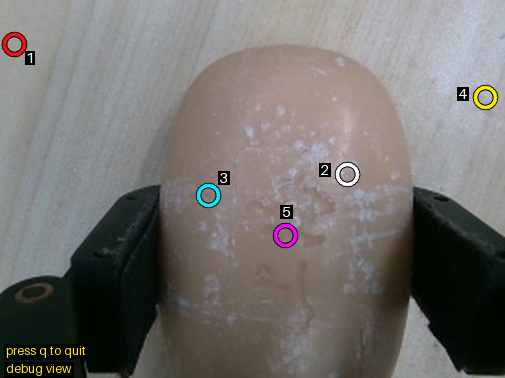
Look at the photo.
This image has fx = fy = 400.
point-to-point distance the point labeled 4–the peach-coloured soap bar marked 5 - 0.08 m
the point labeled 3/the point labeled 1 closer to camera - the point labeled 3
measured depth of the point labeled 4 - 0.11 m
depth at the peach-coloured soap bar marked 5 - 0.07 m
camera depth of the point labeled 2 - 0.07 m
